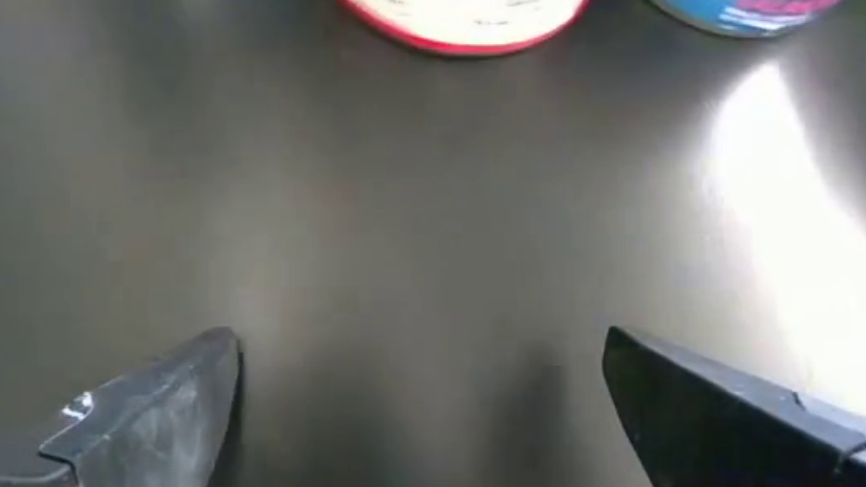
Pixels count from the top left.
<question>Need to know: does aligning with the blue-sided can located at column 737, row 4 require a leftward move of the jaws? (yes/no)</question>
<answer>No</answer>
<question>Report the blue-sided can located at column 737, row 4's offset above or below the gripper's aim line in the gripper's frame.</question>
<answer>7.2 cm up</answer>
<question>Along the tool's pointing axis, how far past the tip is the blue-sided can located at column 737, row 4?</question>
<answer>6.9 cm</answer>
